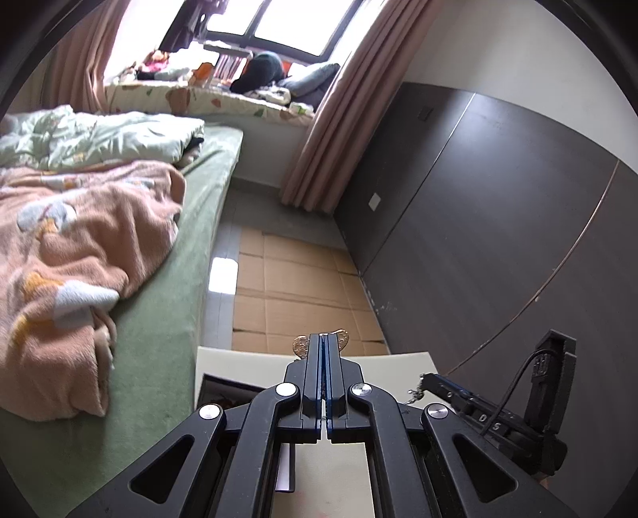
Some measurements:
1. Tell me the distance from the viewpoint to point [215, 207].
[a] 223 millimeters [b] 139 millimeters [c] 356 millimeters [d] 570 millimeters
[d]
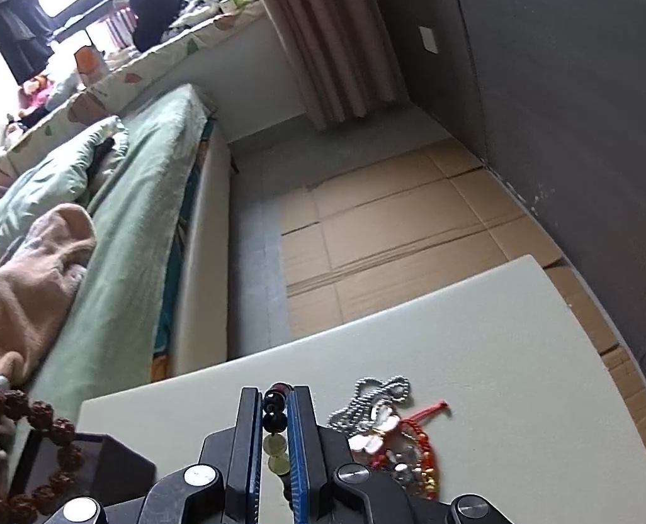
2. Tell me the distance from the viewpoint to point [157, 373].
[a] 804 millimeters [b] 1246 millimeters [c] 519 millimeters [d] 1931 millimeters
[c]
